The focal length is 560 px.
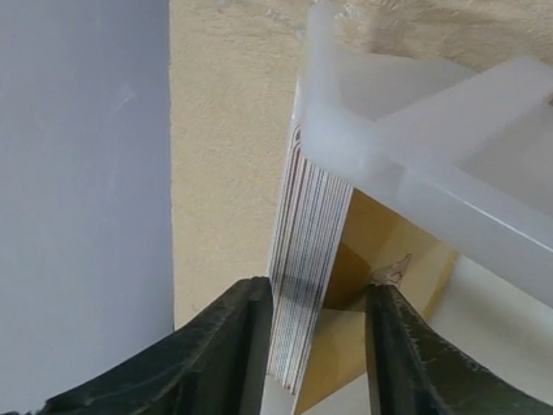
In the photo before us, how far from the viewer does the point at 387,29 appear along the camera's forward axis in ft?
0.54

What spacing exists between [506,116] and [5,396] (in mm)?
309

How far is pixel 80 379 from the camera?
0.36 metres

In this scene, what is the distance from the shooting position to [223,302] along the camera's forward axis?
0.12m

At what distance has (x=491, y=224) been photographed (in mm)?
81

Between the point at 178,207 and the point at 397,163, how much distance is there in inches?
7.80

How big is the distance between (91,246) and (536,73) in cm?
25.2

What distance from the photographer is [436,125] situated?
0.331 feet

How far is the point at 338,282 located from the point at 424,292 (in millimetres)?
54

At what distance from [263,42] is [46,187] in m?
0.14

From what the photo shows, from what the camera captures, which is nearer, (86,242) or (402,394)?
(402,394)

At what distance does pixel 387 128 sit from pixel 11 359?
0.926ft

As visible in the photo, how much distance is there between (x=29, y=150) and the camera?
26.5 cm

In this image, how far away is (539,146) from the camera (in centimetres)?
11.1

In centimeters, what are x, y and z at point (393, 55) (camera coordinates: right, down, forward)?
(3.6, -4.6, 16.6)

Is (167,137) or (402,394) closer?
(402,394)

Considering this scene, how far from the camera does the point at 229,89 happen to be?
222 mm

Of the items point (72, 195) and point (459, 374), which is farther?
point (72, 195)

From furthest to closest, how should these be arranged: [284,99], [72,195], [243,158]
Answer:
[72,195]
[243,158]
[284,99]

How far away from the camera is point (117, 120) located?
0.29m

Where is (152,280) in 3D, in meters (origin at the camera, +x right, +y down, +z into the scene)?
(-0.077, 0.046, 0.367)

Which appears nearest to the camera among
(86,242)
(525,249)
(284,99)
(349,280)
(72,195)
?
(525,249)

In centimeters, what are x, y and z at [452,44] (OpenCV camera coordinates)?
(5.0, -4.6, 15.2)
